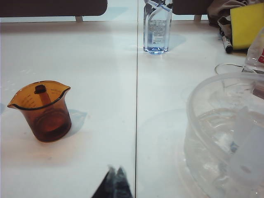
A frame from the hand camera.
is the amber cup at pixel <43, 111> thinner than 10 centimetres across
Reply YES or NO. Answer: YES
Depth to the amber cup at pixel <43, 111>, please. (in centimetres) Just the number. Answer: 21.5
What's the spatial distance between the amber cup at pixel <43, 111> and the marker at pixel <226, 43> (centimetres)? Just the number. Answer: 43.3
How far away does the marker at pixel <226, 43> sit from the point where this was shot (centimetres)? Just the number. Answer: 45.6
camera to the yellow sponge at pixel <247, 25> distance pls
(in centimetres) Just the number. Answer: 42.9
